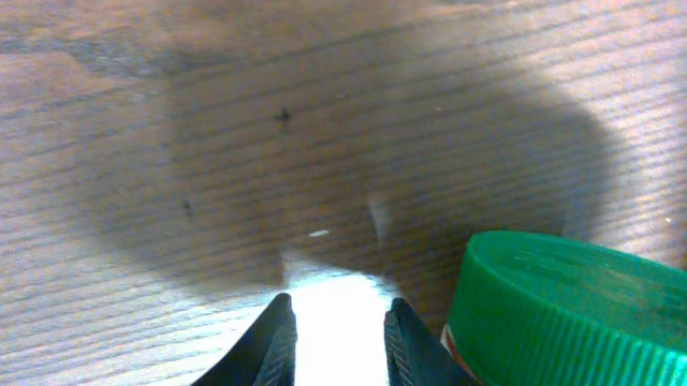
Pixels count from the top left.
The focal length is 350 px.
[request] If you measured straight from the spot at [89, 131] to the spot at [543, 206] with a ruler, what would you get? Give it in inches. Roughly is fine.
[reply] ~5 in
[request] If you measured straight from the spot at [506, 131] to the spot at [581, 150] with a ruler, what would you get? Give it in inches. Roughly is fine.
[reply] ~1 in
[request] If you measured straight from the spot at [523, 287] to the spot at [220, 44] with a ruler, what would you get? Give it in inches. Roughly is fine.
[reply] ~4 in
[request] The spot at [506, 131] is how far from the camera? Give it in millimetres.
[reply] Maybe 104 mm.
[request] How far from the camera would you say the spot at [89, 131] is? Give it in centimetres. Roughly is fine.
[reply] I'd estimate 9 cm.
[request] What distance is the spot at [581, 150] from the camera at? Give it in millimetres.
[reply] About 108 mm.
